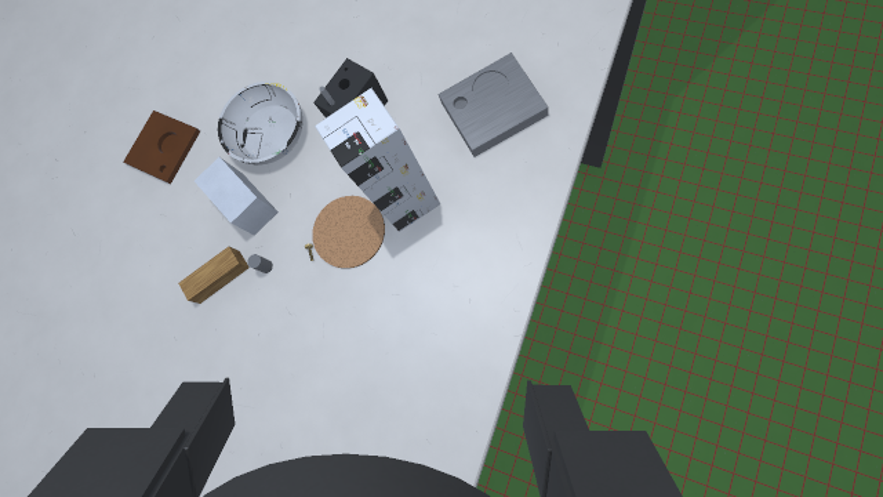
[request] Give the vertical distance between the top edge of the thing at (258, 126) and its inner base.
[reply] about 29 millimetres
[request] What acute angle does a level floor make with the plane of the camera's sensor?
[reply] about 17 degrees
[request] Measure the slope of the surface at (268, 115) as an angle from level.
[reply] about 0 degrees
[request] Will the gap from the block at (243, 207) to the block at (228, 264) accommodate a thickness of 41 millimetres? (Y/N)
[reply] N
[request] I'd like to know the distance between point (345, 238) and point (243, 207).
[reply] about 118 millimetres
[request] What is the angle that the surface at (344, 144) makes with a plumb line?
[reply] about 90 degrees
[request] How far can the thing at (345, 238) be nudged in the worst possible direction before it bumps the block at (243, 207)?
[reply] about 52 millimetres
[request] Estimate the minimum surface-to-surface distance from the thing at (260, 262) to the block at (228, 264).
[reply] about 14 millimetres
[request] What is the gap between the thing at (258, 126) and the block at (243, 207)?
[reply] about 9 millimetres
